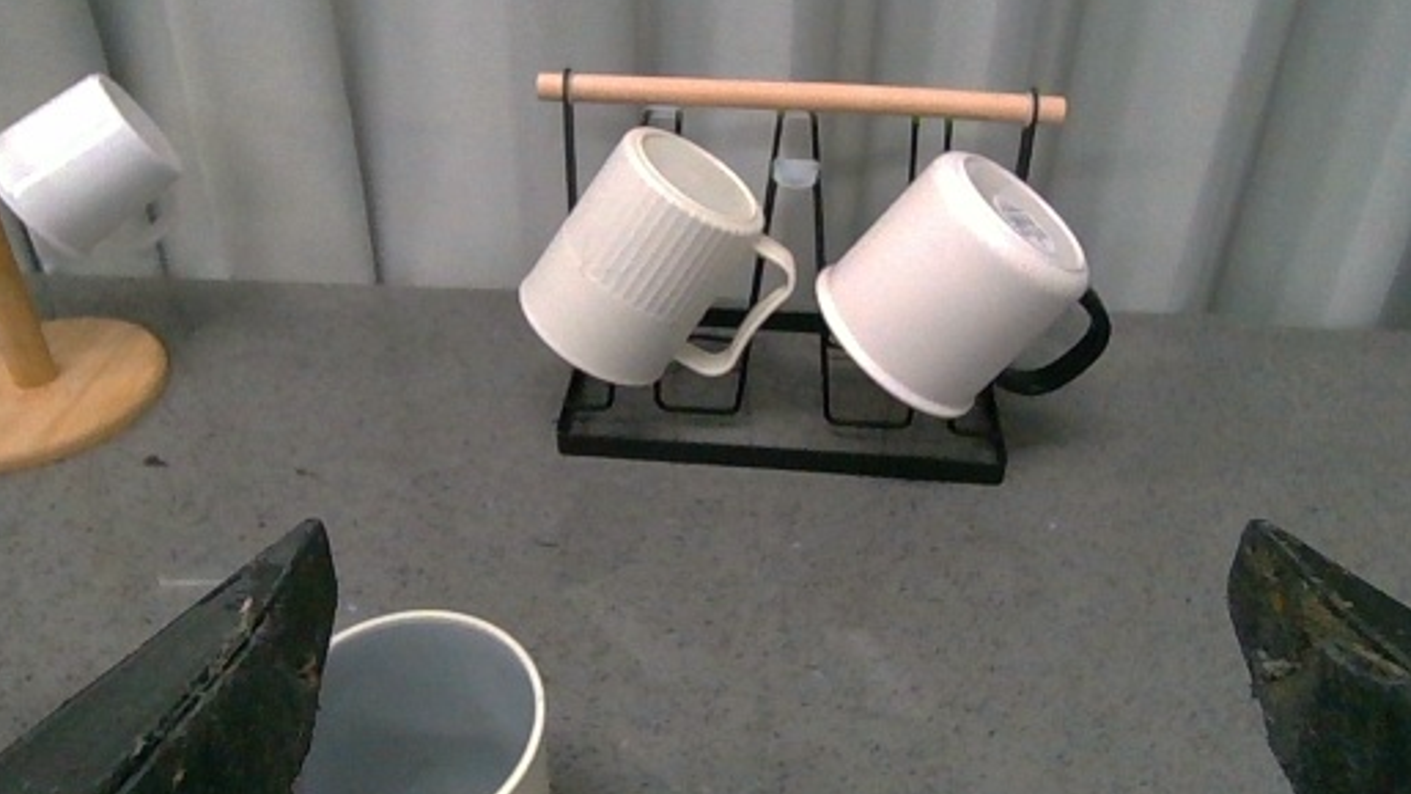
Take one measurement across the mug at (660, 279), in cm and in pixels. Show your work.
True size ≈ 11.4 cm
Edge pixels: (592, 376), (734, 177)
Size in the image = √((734 − 592)² + (376 − 177)²) = 244 px
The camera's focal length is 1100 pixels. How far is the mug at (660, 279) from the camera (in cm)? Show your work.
Distance from the camera = focal length × true size ÷ size in the image = 1100 × 11.4 ÷ 244 = 51.4 cm
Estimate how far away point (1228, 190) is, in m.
0.652
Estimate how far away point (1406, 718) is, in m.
0.077
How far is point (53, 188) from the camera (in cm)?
51.9
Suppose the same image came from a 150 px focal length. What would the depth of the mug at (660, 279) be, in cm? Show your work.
Distance from the camera = focal length × true size ÷ size in the image = 150 × 11.4 ÷ 244 = 7.0 cm
